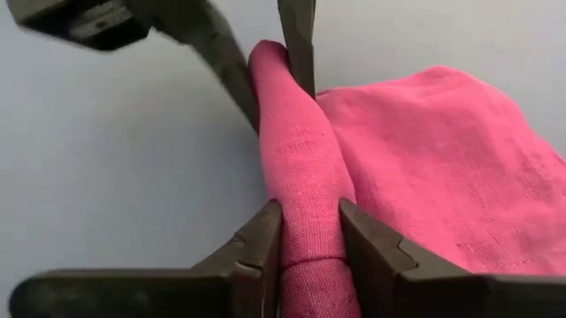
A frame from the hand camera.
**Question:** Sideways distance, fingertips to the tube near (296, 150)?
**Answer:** Left: 0.6 cm.

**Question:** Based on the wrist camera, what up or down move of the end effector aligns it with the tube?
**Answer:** Up: 2.4 cm.

